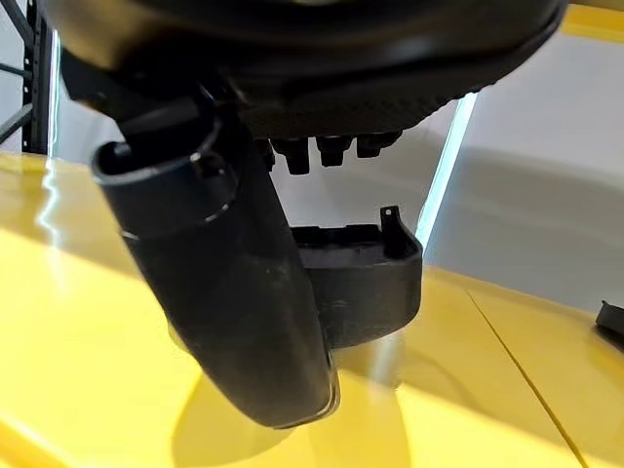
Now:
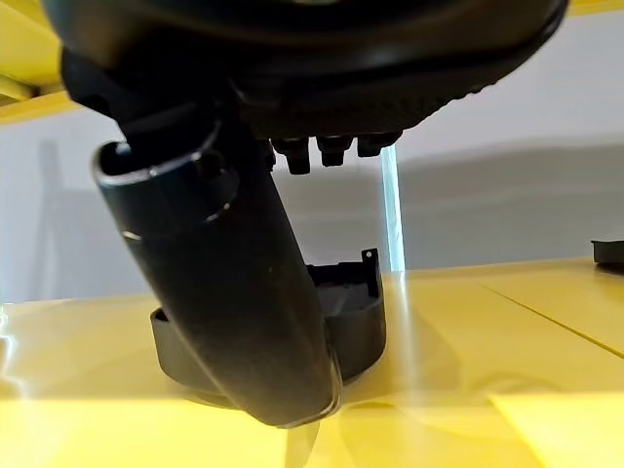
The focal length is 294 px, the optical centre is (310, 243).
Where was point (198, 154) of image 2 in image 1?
on the gripper
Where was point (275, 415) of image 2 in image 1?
on the gripper
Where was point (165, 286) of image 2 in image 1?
on the gripper
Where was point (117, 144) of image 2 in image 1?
on the gripper
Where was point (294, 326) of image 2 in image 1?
on the gripper
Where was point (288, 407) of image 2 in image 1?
on the gripper
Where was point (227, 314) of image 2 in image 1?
on the gripper
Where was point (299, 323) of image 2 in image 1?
on the gripper
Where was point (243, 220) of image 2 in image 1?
on the gripper
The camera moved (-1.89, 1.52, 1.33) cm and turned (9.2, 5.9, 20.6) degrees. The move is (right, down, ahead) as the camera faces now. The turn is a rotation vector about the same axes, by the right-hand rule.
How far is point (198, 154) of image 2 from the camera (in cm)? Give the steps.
In image 1: it moves with the camera, so can't triangulate
Depth ≈ 5.3 cm
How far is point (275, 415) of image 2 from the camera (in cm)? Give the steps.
In image 1: it moves with the camera, so can't triangulate
Depth ≈ 8.8 cm
